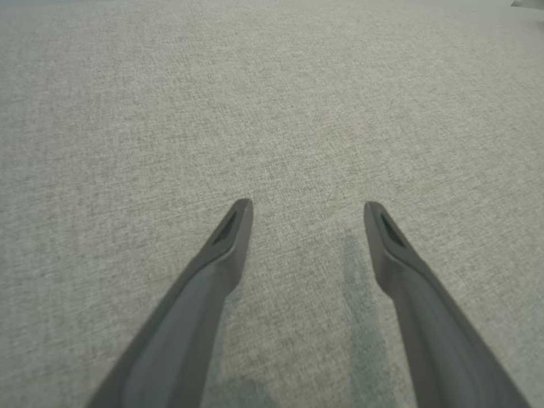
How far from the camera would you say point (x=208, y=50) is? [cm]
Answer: about 17.7 centimeters
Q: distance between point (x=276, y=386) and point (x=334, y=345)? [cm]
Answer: about 2.3 centimeters
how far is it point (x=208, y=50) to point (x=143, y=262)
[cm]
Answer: about 14.1 centimeters
